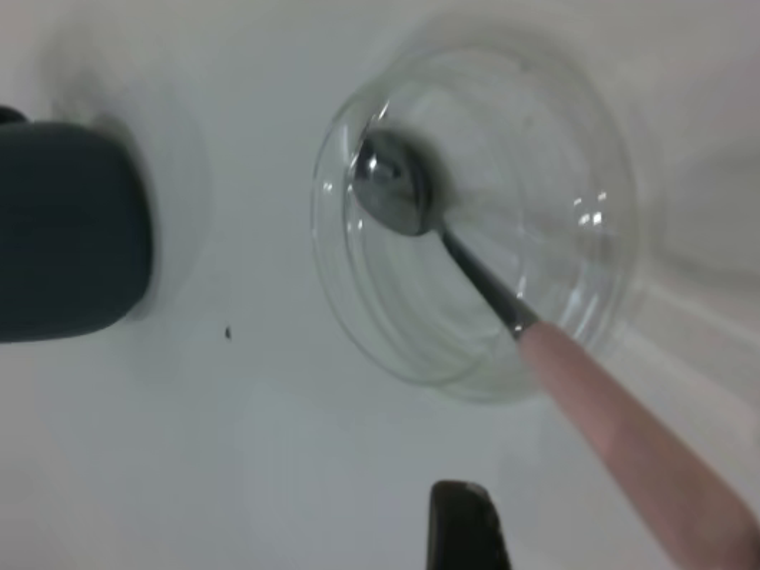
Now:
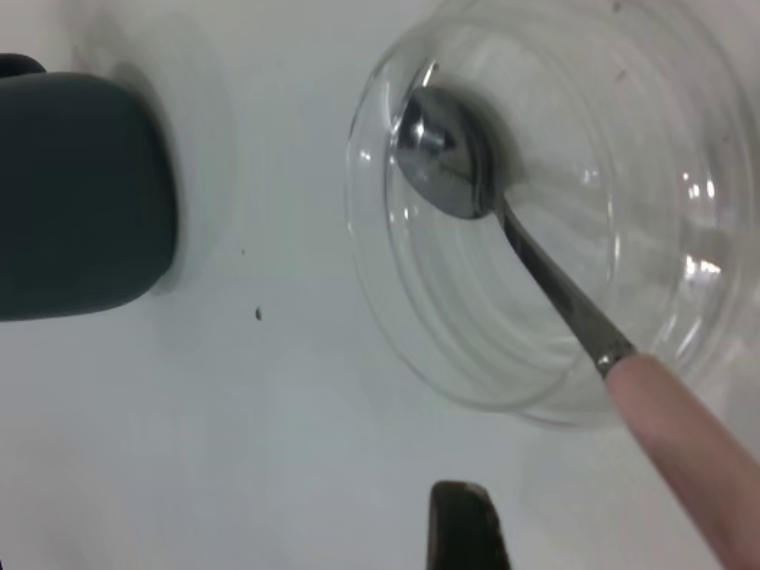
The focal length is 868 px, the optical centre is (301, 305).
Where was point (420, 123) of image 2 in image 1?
[373, 159]
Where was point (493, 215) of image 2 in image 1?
[433, 232]
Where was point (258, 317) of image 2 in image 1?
[227, 335]
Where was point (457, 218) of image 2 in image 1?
[404, 235]
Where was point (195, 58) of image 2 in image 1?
[173, 108]
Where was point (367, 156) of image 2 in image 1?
[329, 186]
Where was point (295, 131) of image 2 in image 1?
[264, 169]
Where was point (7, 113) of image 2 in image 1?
[3, 155]
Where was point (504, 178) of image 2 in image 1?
[442, 202]
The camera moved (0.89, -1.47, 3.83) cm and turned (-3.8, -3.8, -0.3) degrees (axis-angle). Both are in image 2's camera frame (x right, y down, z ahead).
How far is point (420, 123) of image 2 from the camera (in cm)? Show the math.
Match in image 1: (373, 159)
Lens distortion: small
With the camera's turn undone = (373, 159) rotated by (3.8, 3.8, 0.3) degrees = (434, 98)
Parallax in y = 98 - 123 = -25 px
Pixels from centre = 98 - 305 = -207 px
Depth = (focal length * move down - pixels from centre * move ahead) / parallax = (868 * (-1.47) - (-207) * 3.83) / (-25) = (-1275.96 - (-792.81)) / (-25) = -483.15 / (-25) = 19.3 cm
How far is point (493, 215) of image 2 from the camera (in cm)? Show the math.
Match in image 1: (433, 232)
Lens distortion: small
With the camera's turn undone = (433, 232) rotated by (3.8, 3.8, 0.3) degrees = (494, 173)
Parallax in y = 173 - 215 = -42 px
Pixels from centre = 173 - 305 = -132 px
Depth = (focal length * move down - pixels from centre * move ahead) / parallax = (868 * (-1.47) - (-132) * 3.83) / (-42) = (-1275.96 - (-505.56)) / (-42) = -770.4 / (-42) = 18.3 cm
